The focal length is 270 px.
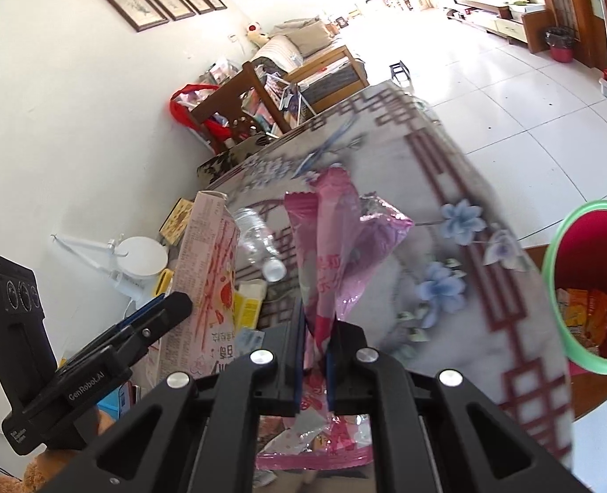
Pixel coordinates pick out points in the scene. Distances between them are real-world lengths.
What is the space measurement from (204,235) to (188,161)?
3.761ft

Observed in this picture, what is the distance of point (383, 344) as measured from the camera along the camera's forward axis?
0.890ft

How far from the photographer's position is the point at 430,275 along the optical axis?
0.916ft

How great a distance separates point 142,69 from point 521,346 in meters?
1.635

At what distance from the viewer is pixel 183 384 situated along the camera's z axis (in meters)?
0.064

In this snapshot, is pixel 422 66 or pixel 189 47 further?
pixel 422 66

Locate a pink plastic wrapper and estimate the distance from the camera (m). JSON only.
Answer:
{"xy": [338, 258], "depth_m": 0.080}

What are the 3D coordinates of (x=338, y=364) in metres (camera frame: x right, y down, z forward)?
(0.010, 0.036, 0.077)

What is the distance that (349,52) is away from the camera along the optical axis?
160.9cm

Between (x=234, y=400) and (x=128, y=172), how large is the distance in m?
1.068

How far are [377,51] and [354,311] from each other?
3.516 meters

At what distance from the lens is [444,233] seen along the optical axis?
0.964 feet

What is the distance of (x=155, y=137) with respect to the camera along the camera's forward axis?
100.7 centimetres

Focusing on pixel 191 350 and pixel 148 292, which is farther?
pixel 148 292

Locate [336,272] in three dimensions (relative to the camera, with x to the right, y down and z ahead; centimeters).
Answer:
(1.0, 0.8, 8.0)

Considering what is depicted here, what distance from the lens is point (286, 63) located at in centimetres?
193.6

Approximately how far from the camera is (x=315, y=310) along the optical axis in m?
0.087
